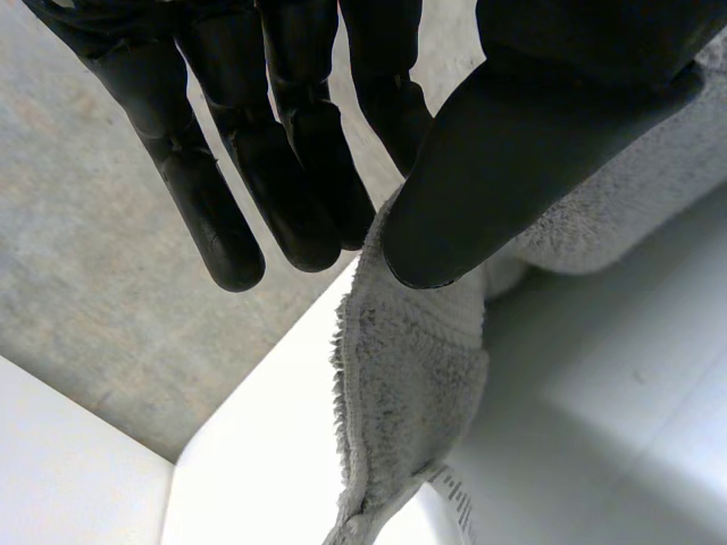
[request] Which lies at the greater depth: the spot at [687, 419] or the spot at [75, 115]?
[reply] Farther: the spot at [75, 115]
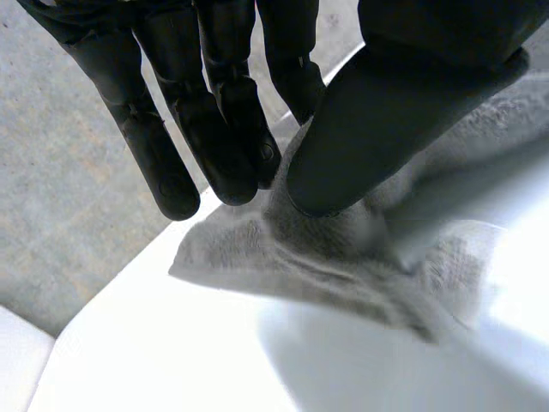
[request] Which lies at the greater depth: the spot at [74, 264] or the spot at [469, 371]?
[reply] Farther: the spot at [74, 264]
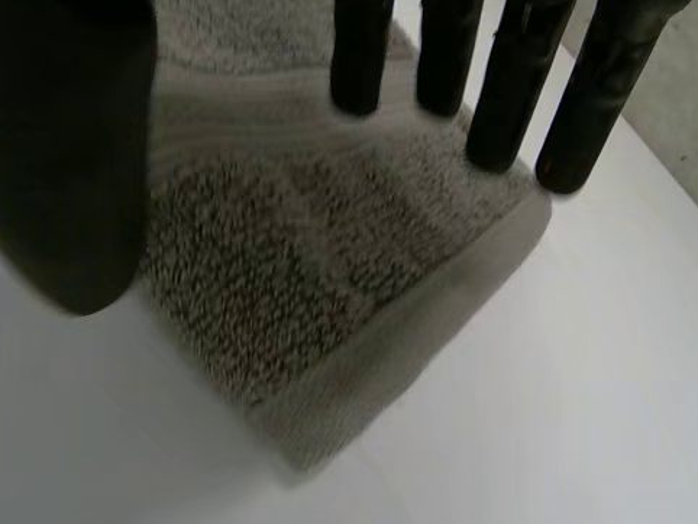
[request] Which lies at the greater depth: the spot at [406, 13] or the spot at [552, 229]?
[reply] Farther: the spot at [406, 13]
